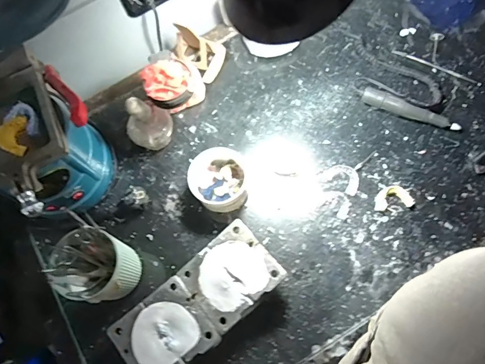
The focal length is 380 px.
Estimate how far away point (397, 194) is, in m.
0.61
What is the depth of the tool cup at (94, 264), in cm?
56.1
